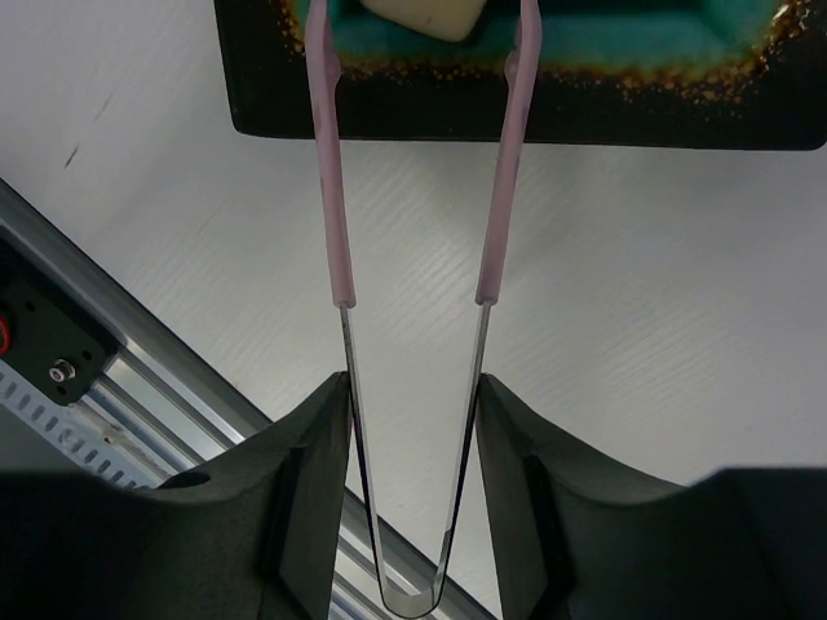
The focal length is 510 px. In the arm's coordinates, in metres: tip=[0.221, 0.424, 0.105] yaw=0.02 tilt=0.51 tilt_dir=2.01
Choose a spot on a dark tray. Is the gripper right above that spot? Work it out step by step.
Dark tray: at (695, 74)
Going straight down, the gripper lands at: (459, 279)
Error right in the picture ≈ 0.080 m
Error up in the picture ≈ 0.082 m
Picture right, in the arm's axes = (cos(yaw), sin(yaw)) = (cos(0.02), sin(0.02)) = (1.000, 0.020)
Picture up, in the arm's axes = (-sin(yaw), cos(yaw)) = (-0.020, 1.000)
Move = error right × picture right + error up × picture up = 0.080 × (1.000, 0.020) + 0.082 × (-0.020, 1.000) = (0.078, 0.084) m
Target = tip + move = (0.221, 0.424) + (0.078, 0.084) = (0.299, 0.508) m
Length of the move = √(0.078² + 0.084²) = 0.115 m
Lined up (within 0.02 m)? 0.115 ≥ 0.02, so no
